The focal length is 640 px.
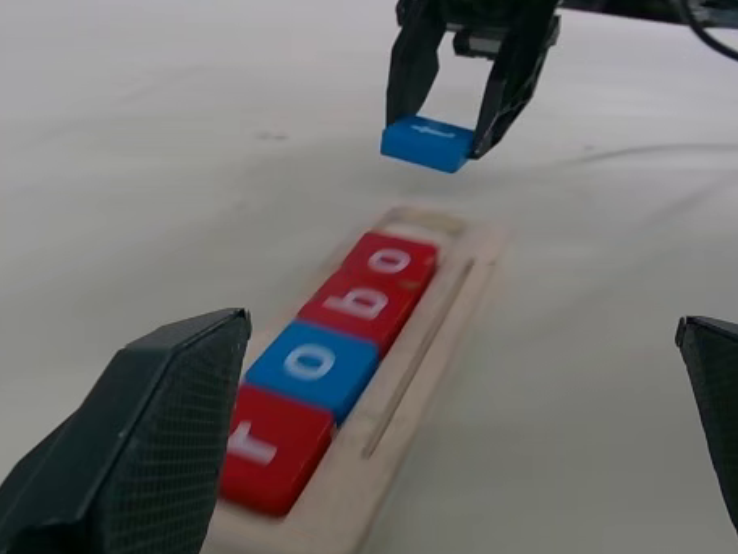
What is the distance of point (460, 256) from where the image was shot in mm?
247

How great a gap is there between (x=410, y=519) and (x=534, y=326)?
9.7cm

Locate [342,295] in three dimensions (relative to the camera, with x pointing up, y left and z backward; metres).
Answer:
(-0.006, 0.009, -0.215)

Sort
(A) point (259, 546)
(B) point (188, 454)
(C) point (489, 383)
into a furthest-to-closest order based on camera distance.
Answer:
(C) point (489, 383) → (A) point (259, 546) → (B) point (188, 454)

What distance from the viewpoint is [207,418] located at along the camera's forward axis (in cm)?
8.6

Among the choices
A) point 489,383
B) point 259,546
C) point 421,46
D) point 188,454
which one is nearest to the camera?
point 188,454

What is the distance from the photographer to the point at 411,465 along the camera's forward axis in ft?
0.604

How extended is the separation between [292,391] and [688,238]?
0.695 ft

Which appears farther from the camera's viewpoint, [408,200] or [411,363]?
[408,200]

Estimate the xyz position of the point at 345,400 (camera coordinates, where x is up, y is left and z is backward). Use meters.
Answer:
(-0.034, 0.006, -0.174)

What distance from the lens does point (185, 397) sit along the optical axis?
0.077 metres

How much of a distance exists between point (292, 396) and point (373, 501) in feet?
0.123

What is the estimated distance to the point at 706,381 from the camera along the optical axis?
0.092 m

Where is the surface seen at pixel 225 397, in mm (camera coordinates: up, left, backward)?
(-18, 21, -95)

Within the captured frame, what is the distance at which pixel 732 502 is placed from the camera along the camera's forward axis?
0.275 feet

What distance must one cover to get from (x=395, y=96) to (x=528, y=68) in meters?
0.059

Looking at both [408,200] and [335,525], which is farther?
[408,200]

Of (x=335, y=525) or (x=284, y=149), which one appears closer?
(x=335, y=525)

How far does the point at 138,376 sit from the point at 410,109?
23.9 cm

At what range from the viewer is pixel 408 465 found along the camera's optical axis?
0.184 meters

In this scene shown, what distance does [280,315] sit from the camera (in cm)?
24.3

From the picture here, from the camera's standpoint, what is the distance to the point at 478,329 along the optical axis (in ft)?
0.767

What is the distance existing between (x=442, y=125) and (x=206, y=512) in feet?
0.725
